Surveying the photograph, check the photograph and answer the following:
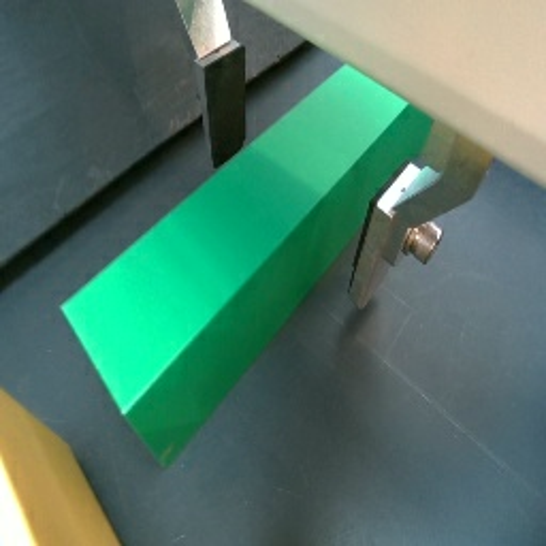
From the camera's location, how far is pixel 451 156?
89 millimetres

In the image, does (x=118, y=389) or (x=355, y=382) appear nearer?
(x=118, y=389)

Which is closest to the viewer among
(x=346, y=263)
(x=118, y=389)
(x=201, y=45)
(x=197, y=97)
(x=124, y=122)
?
(x=118, y=389)

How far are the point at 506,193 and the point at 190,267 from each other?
0.160 metres

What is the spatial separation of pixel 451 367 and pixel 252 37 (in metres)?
0.186

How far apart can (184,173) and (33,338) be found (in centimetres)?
9.4

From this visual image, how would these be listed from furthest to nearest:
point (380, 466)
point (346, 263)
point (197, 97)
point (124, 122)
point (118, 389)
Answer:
point (197, 97) → point (124, 122) → point (346, 263) → point (380, 466) → point (118, 389)

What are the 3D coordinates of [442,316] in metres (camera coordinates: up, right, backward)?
(-0.013, 0.071, -0.134)

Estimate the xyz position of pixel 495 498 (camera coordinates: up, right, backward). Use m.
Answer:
(-0.052, 0.071, -0.103)

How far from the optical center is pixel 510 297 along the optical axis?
13.7 cm

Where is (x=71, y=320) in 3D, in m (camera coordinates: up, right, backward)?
(-0.010, -0.057, -0.097)

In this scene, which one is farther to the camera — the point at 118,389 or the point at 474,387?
the point at 474,387

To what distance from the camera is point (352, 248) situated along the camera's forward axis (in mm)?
154

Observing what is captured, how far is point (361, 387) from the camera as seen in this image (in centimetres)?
12.2

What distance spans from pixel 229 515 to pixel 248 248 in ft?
0.208

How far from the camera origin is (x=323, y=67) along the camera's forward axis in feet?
0.775

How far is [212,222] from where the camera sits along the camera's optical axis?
0.114 metres

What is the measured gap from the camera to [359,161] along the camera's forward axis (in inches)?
5.06

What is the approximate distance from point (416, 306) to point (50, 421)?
0.146 metres

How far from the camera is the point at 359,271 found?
0.137 m

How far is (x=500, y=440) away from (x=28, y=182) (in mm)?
205

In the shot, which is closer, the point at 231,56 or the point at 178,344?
the point at 178,344

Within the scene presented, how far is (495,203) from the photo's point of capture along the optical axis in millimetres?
164
